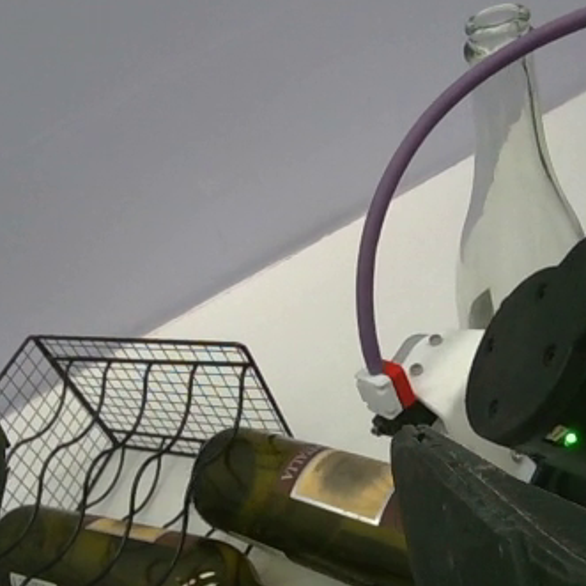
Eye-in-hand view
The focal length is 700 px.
Prompt: How far off is the dark wine bottle at x=316, y=503 from the hand's fingertips? Tell me briefly.
Response: Roughly 10.6 in.

